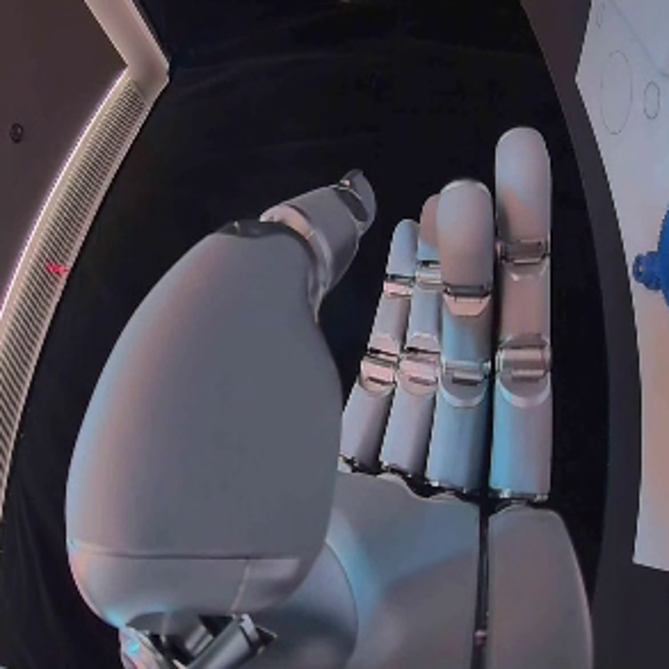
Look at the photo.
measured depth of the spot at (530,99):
26.4 inches
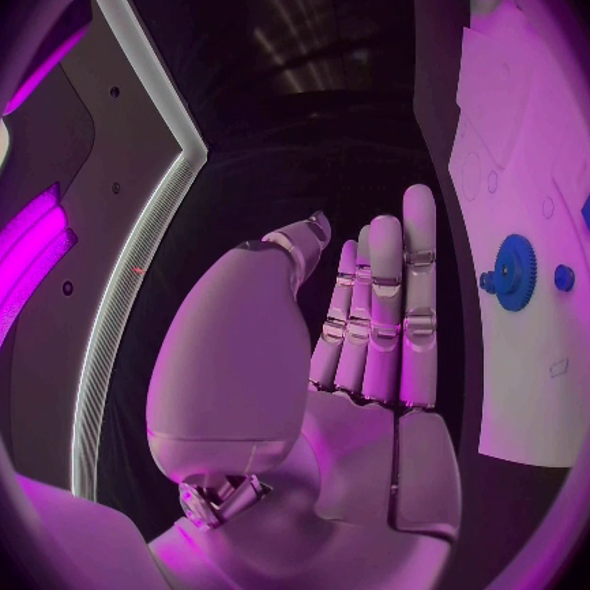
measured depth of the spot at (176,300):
36.9 inches
